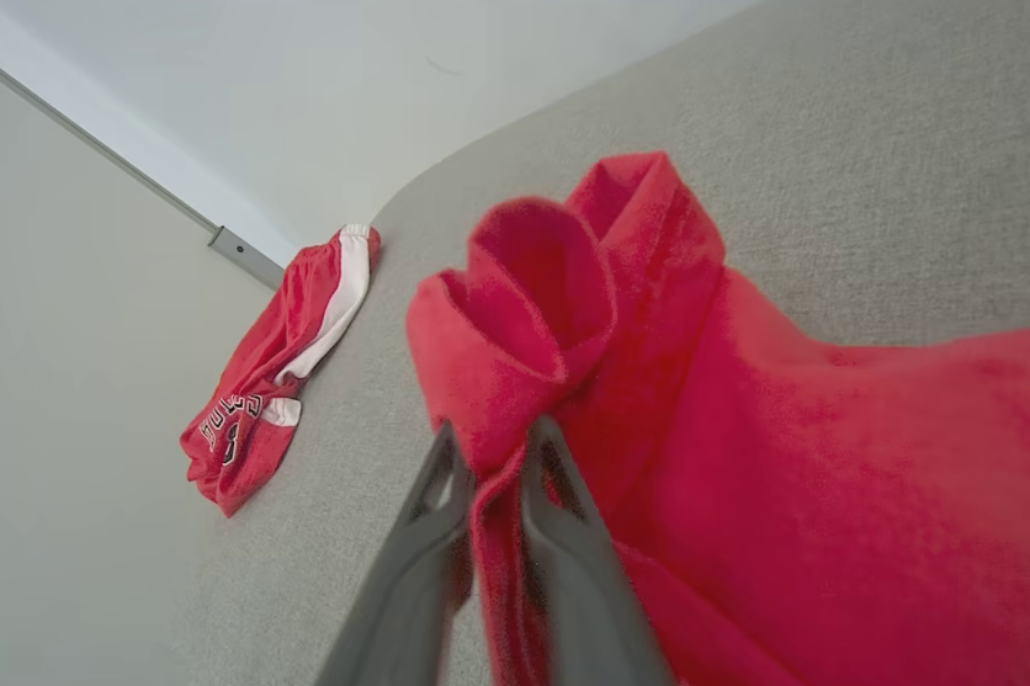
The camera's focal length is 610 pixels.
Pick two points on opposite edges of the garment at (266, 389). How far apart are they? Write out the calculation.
Physical size ~ 22.3 cm
Edges: (203, 492), (369, 227)
Apparent size = sqrt((369 - 203)**2 + (492 - 227)**2) = 313 px
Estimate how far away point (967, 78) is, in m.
0.201
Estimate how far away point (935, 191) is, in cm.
18.2
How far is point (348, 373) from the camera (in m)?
0.380
